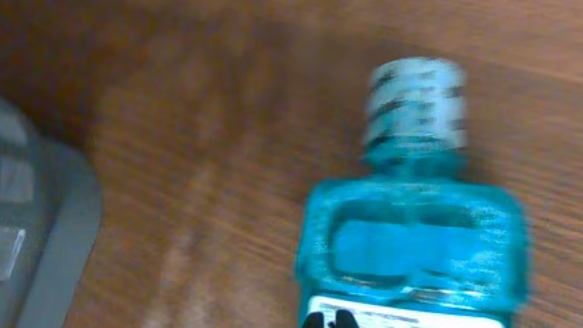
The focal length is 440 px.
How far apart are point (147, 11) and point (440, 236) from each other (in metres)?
0.200

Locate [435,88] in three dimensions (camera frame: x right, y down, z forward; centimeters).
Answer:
(4.7, -2.5, 13.9)

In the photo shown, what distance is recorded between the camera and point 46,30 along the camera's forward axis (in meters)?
0.277

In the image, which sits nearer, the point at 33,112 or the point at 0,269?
the point at 0,269

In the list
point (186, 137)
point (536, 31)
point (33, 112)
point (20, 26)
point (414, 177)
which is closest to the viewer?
point (414, 177)

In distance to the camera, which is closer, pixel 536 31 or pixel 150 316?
pixel 536 31

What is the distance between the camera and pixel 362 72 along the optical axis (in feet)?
0.609

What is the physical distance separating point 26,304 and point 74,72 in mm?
128

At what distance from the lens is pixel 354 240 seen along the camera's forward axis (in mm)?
134

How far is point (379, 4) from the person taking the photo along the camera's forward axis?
0.189m

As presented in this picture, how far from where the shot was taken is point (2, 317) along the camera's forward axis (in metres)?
0.181

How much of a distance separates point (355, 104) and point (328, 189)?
0.181 feet

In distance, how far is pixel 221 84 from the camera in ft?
0.705

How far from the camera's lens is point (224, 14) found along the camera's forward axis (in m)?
0.224

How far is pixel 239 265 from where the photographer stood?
0.191 metres

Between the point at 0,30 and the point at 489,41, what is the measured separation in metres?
0.292

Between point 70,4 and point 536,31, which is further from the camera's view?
point 70,4

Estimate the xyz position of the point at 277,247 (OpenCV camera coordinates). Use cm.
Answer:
(-0.5, 3.5, 18.5)

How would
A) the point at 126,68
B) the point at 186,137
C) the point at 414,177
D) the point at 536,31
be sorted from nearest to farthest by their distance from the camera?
1. the point at 414,177
2. the point at 536,31
3. the point at 186,137
4. the point at 126,68

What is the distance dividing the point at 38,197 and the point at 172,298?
6.9cm

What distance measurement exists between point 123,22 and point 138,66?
3.1 centimetres

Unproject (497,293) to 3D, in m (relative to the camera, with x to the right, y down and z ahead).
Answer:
(0.057, 0.036, 0.115)

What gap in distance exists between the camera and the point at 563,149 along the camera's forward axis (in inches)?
5.78
